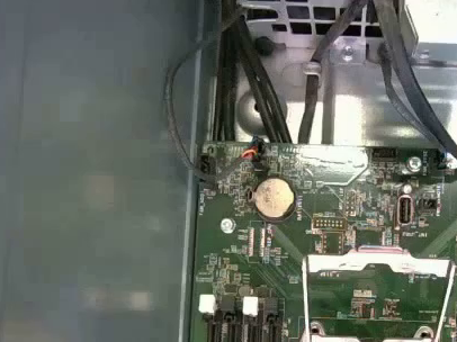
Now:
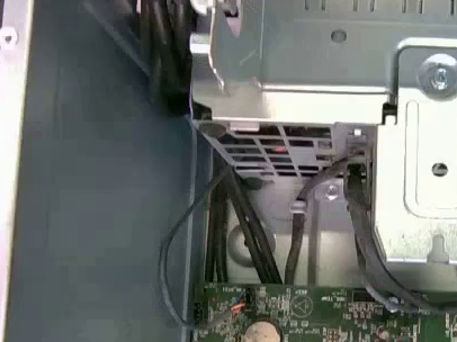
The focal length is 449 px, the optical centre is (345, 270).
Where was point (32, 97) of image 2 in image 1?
out of view
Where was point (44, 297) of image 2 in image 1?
out of view
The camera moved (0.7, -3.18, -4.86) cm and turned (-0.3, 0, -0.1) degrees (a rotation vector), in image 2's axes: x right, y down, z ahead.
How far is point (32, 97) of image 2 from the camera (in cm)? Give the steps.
Match in image 1: out of view, so can't triangulate
Depth ≈ 10.6 cm
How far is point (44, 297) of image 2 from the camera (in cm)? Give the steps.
Match in image 1: out of view, so can't triangulate
Depth ≈ 11.8 cm
